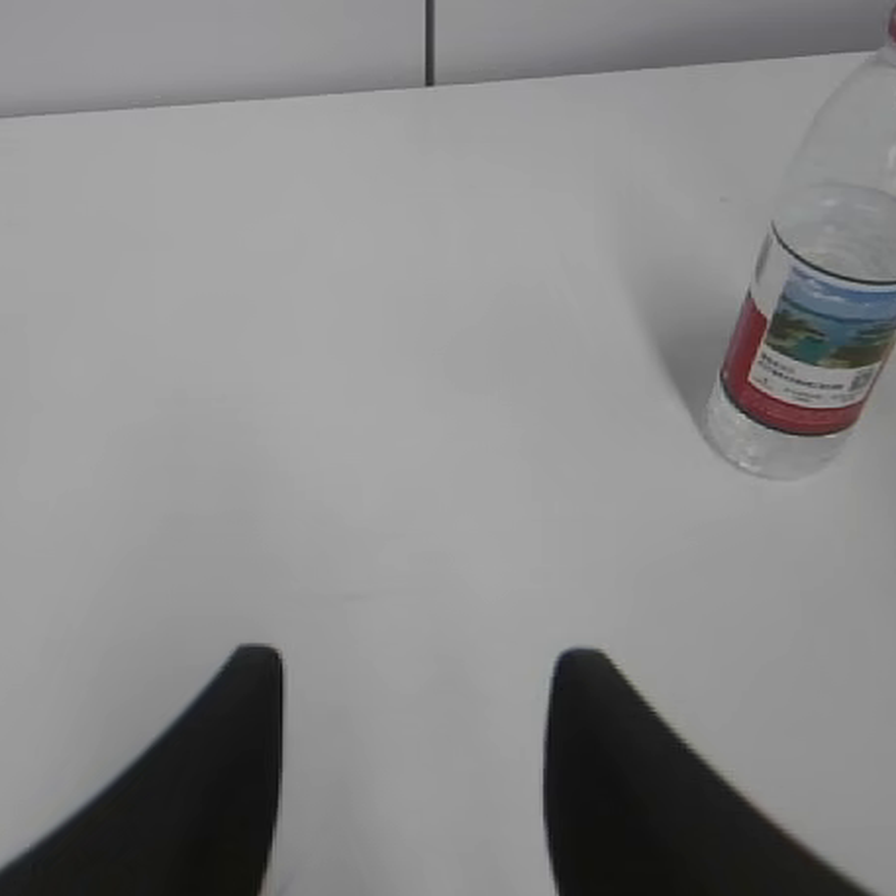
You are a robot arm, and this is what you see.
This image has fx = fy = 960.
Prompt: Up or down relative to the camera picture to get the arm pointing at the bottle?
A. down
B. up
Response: B.

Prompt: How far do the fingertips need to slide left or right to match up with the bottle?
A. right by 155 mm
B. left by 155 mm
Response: A.

